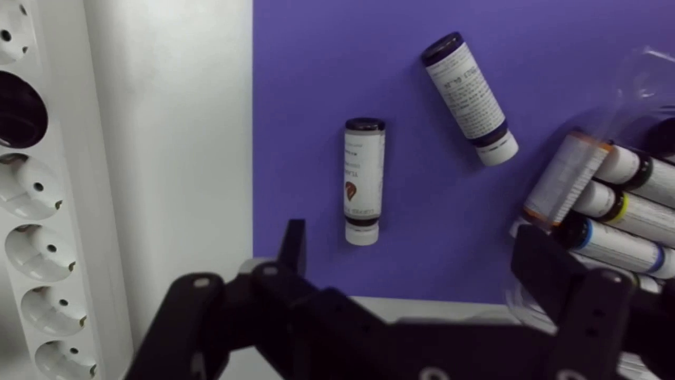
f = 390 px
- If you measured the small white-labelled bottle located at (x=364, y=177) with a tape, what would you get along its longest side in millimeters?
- approximately 85 millimeters
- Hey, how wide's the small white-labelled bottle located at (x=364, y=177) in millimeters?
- approximately 25 millimeters
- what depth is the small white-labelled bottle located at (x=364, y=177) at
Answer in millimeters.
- approximately 235 millimeters
